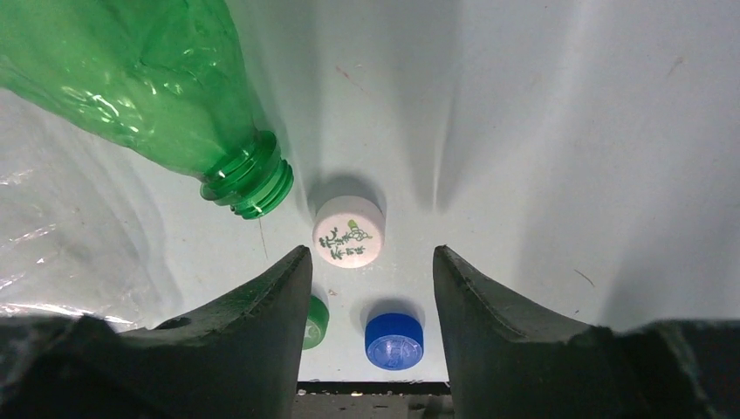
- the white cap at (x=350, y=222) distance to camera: 14.4 centimeters
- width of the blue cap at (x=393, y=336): 2.9 centimeters
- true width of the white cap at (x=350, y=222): 2.8 centimeters
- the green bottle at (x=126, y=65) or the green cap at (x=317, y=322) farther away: The green cap
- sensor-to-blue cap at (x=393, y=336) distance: 18.2 centimeters
